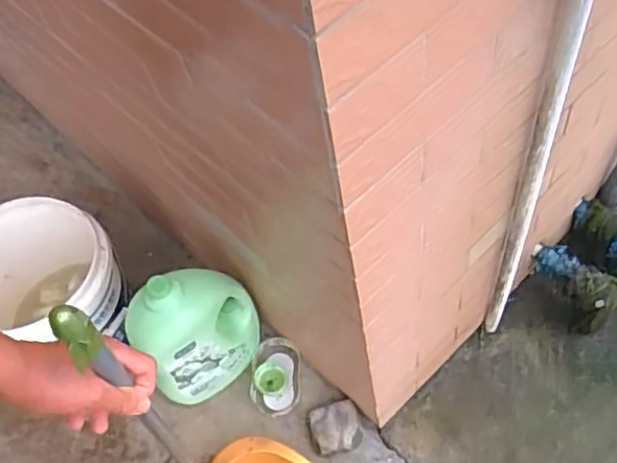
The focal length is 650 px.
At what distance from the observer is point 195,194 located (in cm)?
94.1

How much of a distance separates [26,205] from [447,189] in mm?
769

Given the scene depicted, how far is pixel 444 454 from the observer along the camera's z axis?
110.2cm

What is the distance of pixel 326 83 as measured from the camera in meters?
0.438

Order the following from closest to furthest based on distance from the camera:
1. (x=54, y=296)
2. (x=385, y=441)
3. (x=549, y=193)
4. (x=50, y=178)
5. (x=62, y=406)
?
(x=62, y=406), (x=549, y=193), (x=385, y=441), (x=54, y=296), (x=50, y=178)

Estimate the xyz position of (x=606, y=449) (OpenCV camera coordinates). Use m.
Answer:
(0.514, 0.378, 1.080)

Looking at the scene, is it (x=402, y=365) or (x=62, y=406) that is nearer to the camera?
(x=62, y=406)

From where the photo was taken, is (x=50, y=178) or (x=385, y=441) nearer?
(x=385, y=441)

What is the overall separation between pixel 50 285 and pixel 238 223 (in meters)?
0.555

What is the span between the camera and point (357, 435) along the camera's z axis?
1104 mm

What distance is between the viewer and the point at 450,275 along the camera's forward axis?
0.879 metres

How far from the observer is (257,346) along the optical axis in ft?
3.947

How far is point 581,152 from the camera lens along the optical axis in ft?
3.175

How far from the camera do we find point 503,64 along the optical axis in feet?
1.968

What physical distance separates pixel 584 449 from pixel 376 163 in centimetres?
80.3

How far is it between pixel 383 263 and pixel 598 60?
1.243ft

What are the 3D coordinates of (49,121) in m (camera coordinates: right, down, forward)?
(-0.605, -0.256, 1.559)

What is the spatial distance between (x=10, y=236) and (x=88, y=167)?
38.0 cm

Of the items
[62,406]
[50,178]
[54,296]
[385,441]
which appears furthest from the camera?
[50,178]

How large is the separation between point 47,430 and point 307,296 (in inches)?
25.58

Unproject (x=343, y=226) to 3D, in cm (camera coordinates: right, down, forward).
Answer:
(3.2, -0.5, 58.8)

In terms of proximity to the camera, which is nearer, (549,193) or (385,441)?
(549,193)

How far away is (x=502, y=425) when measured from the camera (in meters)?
1.119
